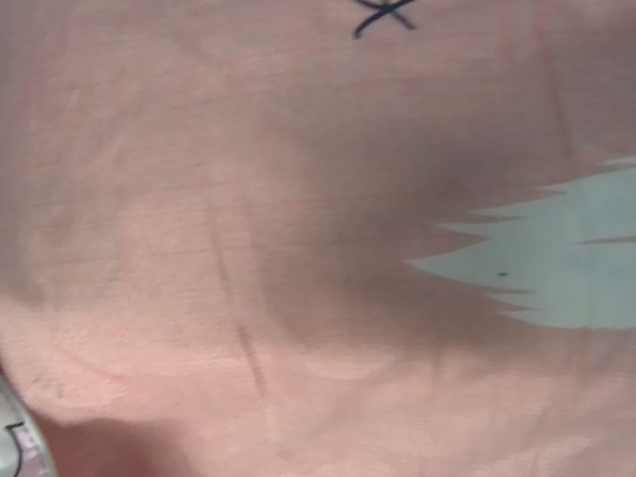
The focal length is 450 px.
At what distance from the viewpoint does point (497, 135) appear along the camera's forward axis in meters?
0.15

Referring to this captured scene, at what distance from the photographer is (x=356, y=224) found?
15.2 cm

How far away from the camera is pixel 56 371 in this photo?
18.0cm

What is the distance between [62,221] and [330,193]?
10.7 centimetres

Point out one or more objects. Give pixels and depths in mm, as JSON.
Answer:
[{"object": "salmon fabric", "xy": [292, 249], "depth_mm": 155}]

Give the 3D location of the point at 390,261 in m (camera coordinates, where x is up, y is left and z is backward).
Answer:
(-0.007, -0.024, -0.151)

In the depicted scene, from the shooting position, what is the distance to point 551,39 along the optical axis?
148 mm

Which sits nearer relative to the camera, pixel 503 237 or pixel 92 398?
pixel 503 237

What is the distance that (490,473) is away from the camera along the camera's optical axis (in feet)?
0.63

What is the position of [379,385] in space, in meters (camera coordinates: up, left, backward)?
(-0.051, -0.022, -0.165)

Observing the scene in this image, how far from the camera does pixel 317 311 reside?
155mm

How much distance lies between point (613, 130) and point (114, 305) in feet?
0.60

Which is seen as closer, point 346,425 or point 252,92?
point 252,92

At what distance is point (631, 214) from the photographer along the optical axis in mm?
143

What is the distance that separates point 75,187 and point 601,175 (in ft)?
0.61

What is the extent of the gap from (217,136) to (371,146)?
0.06m

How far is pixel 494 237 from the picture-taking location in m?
0.15
